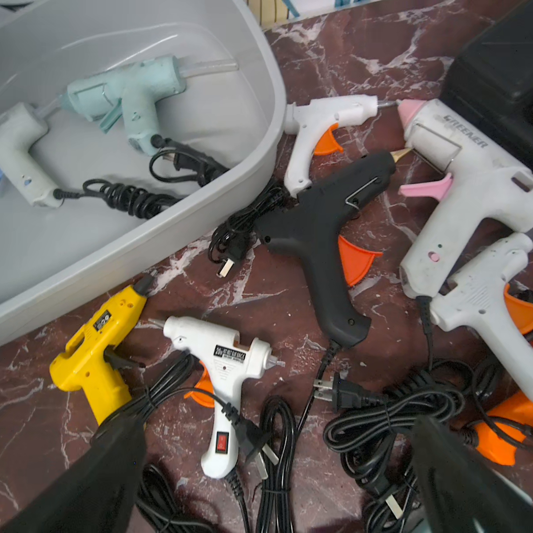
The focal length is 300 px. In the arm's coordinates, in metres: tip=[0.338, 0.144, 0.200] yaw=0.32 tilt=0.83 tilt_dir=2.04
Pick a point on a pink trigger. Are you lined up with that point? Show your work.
Pink trigger: at (432, 189)
Spot straight below the gripper: (309, 402)
Gap right in the picture ≈ 0.120 m
Gap up in the picture ≈ 0.172 m
Picture right, in the arm's axes = (cos(yaw), sin(yaw)) = (cos(0.32), sin(0.32)) = (0.949, 0.315)
Picture up, in the arm's axes = (-sin(yaw), cos(yaw)) = (-0.315, 0.949)
Move = gap right · picture right + gap up · picture up = 0.120 · (0.949, 0.315) + 0.172 · (-0.315, 0.949) = (0.060, 0.201) m
Goal = tip + move = (0.338, 0.144) + (0.060, 0.201) = (0.398, 0.345) m
Distance to move = √(0.060² + 0.201²) = 0.210 m
Lined up (within 0.02 m)? 0.210 ≥ 0.02, so no
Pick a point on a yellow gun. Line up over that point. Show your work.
Yellow gun: at (80, 369)
Spot straight below the gripper: (309, 402)
Gap right in the picture ≈ -0.218 m
Gap up in the picture ≈ 0.023 m
Picture right, in the arm's axes = (cos(yaw), sin(yaw)) = (cos(0.32), sin(0.32)) = (0.949, 0.315)
Picture up, in the arm's axes = (-sin(yaw), cos(yaw)) = (-0.315, 0.949)
Move = gap right · picture right + gap up · picture up = -0.218 · (0.949, 0.315) + 0.023 · (-0.315, 0.949) = (-0.214, -0.047) m
Goal = tip + move = (0.338, 0.144) + (-0.214, -0.047) = (0.124, 0.097) m
Distance to move = √((-0.214)² + (-0.047)²) = 0.219 m
Lined up before the move (within 0.02 m)? 0.219 ≥ 0.02, so no
